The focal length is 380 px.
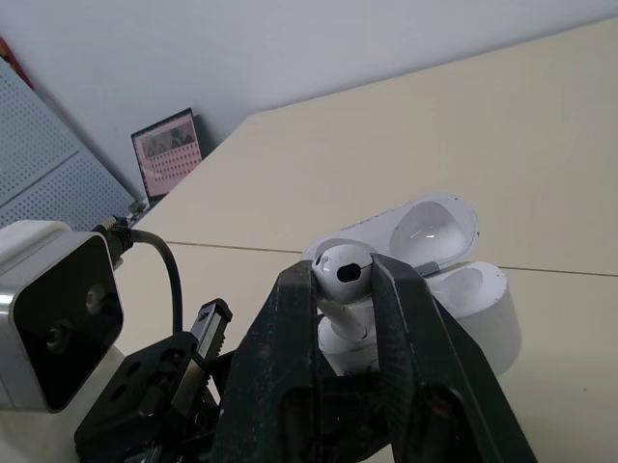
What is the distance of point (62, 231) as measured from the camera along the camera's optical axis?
113 mm

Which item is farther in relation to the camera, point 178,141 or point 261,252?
point 178,141

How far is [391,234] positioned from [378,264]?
25mm

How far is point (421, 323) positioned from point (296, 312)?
23 mm

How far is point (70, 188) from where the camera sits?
1070 mm

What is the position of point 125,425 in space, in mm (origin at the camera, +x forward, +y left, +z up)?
(108, 53, -55)

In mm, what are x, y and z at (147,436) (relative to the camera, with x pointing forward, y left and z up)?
(108, 47, -58)

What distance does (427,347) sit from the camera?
64mm

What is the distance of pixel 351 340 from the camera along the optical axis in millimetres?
109

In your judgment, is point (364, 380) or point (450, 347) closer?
point (450, 347)

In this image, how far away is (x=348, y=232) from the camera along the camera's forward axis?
11.6 cm

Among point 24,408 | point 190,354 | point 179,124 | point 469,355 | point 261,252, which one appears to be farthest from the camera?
point 179,124

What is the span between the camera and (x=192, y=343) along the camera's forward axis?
139 millimetres

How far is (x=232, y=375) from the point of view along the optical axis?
0.063 metres

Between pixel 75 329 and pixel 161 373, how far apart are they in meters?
0.033

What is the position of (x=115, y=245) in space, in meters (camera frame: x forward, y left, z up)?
(0.133, 0.069, -0.004)

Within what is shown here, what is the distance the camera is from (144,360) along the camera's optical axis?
131 mm

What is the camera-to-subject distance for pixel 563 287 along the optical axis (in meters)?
0.230

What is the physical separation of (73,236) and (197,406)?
0.068m

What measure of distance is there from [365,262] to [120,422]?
85 mm

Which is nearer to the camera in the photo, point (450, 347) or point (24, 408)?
point (450, 347)

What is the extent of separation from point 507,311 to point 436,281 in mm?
19

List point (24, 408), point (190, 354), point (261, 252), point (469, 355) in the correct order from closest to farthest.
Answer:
point (469, 355), point (24, 408), point (190, 354), point (261, 252)
